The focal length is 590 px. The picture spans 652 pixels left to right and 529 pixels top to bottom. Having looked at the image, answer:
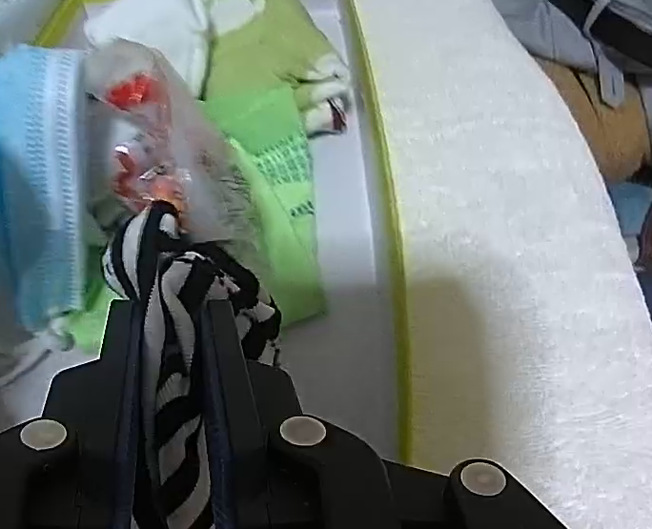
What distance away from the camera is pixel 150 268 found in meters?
0.120

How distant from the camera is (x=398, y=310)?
160mm

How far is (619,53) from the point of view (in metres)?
0.510

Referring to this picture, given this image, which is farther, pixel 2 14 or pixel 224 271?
pixel 2 14

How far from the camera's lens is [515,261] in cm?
19.9

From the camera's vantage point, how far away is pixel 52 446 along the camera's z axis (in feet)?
0.237

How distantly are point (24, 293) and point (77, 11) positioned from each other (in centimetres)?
21.0

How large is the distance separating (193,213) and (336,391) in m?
0.069

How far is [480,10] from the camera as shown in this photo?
0.303 meters

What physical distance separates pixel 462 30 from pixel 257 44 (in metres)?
0.125

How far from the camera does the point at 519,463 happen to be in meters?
0.156

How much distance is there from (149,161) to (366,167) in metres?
0.105

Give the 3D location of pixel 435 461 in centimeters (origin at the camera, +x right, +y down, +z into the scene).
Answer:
(3.3, 5.5, 15.8)

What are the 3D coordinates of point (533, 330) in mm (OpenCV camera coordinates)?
(68, 23, 182)

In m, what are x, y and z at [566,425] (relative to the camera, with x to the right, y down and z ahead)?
(0.074, 0.049, 0.162)

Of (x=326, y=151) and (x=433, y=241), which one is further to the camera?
(x=326, y=151)

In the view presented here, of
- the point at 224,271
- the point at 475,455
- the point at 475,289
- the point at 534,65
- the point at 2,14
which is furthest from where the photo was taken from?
the point at 534,65

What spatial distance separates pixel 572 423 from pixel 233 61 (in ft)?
0.593

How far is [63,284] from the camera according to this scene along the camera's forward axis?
14.1cm

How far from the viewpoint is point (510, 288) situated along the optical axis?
0.192m

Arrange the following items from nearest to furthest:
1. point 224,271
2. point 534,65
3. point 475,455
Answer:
point 224,271, point 475,455, point 534,65

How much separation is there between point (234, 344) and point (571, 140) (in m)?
0.187

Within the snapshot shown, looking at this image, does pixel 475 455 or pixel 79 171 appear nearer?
pixel 79 171
